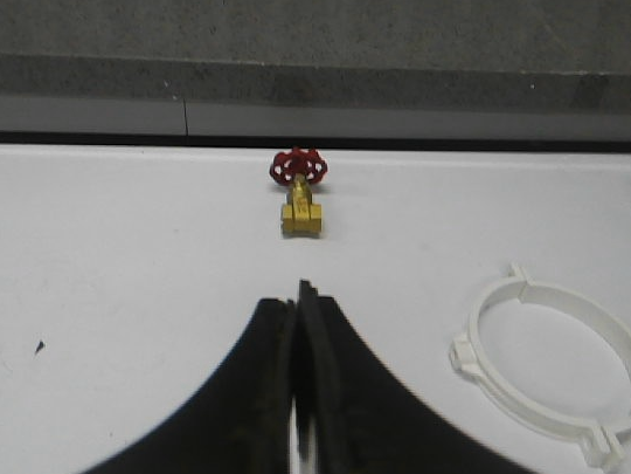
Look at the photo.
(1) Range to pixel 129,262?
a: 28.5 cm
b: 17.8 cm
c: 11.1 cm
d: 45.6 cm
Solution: d
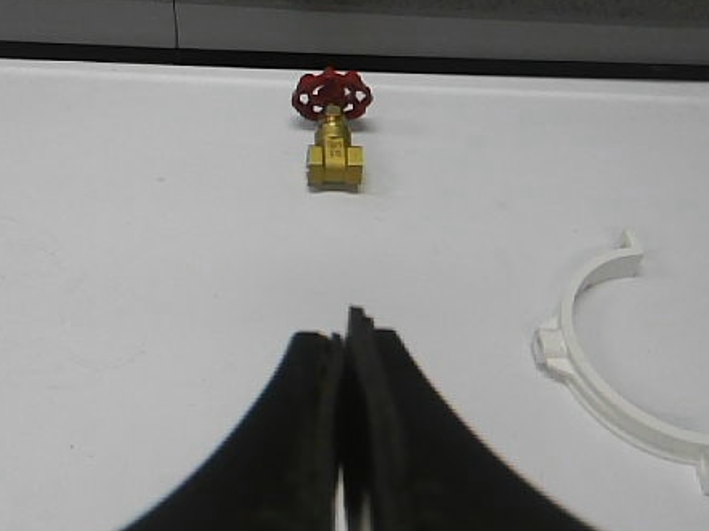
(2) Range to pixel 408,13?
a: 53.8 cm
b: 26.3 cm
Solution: a
